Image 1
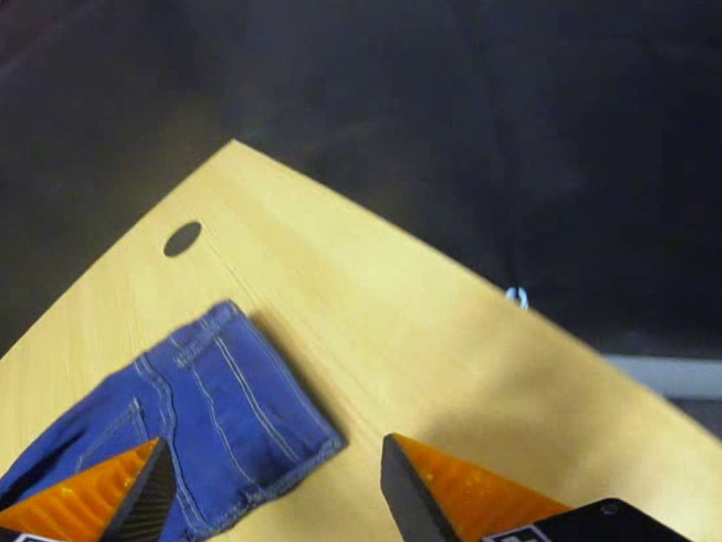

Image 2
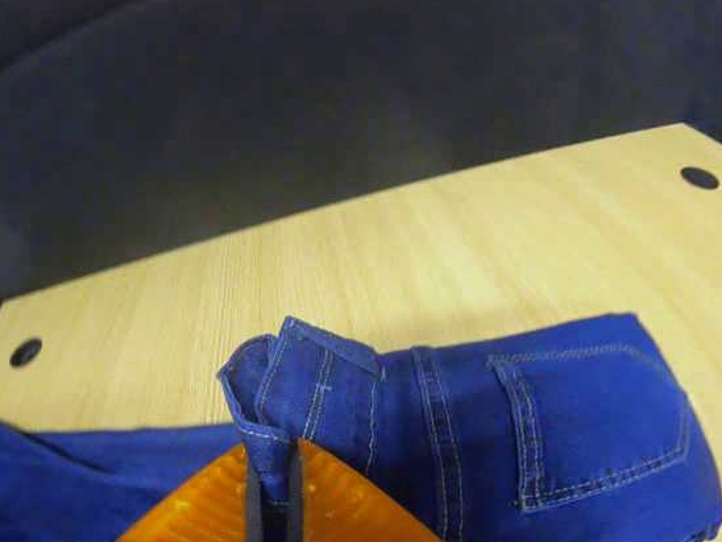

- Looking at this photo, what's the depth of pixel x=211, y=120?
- In this image, the depth of pixel x=211, y=120 is roughly 33.8 centimeters.
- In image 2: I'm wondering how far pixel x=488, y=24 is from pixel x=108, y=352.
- The segment joining pixel x=108, y=352 and pixel x=488, y=24 has a length of 51.0 centimeters.
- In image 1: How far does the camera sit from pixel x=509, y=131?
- Pixel x=509, y=131 lies at roughly 47.2 centimeters from the camera.
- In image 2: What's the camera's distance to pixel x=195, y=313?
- The range from the camera to pixel x=195, y=313 is 35.3 centimeters.
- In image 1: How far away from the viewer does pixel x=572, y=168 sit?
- Pixel x=572, y=168 lies at roughly 47.1 centimeters from the camera.
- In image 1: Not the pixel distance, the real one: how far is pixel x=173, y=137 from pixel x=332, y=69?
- Straight-line distance, pixel x=173, y=137 to pixel x=332, y=69: 21.6 centimeters.
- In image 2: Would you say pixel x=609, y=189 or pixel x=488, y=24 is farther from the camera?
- Of pixel x=609, y=189 and pixel x=488, y=24, the camera is farther from pixel x=609, y=189.
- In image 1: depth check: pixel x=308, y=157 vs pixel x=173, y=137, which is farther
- Between pixel x=308, y=157 and pixel x=173, y=137, the one lying at greater depth is pixel x=308, y=157.
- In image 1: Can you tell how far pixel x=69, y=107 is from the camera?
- Measured from the camera, pixel x=69, y=107 is 34.0 centimeters away.
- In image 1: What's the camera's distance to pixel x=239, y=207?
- The image puts pixel x=239, y=207 at a depth of 35.8 centimeters.
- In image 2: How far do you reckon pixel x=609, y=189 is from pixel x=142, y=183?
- The vector from pixel x=609, y=189 to pixel x=142, y=183 has a length of 48.6 centimeters.
